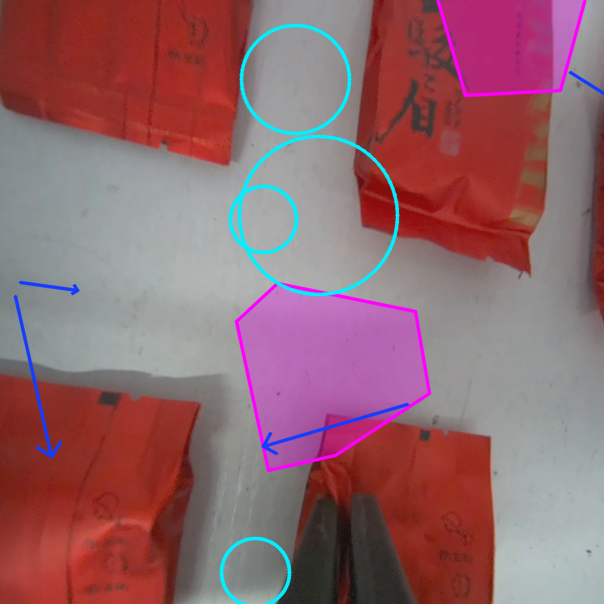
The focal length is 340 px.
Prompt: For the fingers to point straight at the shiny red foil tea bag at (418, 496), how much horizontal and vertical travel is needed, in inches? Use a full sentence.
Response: To point right at the shiny red foil tea bag at (418, 496), I need to shift 1.0 in to the right and 0.2 in up.

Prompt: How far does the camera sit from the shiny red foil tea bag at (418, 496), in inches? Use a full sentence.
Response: From where the picture was taken, the shiny red foil tea bag at (418, 496) is about 3.6 in away.

